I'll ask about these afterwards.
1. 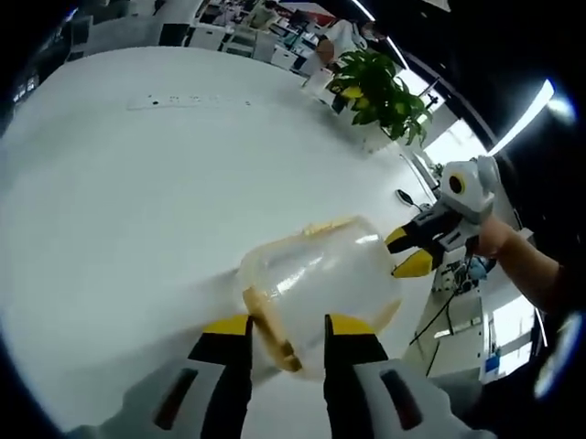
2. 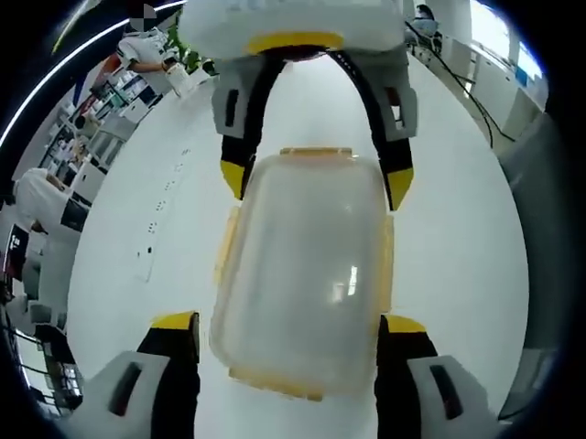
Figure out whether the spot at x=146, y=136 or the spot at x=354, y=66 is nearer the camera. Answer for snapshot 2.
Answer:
the spot at x=354, y=66
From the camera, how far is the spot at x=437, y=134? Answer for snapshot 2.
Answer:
around 0.217 meters
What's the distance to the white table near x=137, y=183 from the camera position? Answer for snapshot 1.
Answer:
around 0.164 meters
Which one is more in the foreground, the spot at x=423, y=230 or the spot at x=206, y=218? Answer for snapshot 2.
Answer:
the spot at x=423, y=230
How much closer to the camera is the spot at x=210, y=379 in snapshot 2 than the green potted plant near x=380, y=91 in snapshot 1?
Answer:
0.261 meters
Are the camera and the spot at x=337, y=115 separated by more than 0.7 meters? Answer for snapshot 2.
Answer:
no
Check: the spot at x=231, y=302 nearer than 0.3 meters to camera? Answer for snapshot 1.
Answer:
yes
